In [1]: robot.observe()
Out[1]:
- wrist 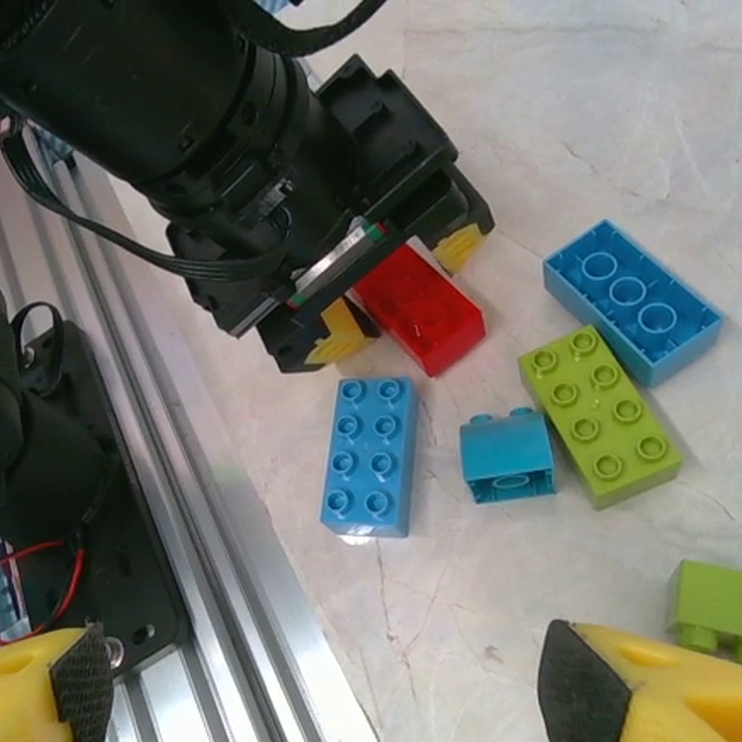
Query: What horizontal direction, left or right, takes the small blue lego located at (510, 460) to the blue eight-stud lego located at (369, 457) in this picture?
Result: left
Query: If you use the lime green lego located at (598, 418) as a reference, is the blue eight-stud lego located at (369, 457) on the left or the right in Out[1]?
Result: left
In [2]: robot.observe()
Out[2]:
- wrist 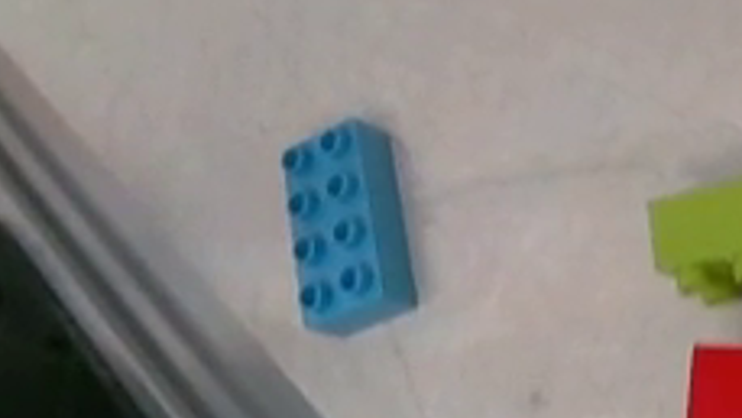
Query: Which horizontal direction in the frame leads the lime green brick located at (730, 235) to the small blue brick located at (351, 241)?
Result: left
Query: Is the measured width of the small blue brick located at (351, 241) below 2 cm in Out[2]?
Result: nope
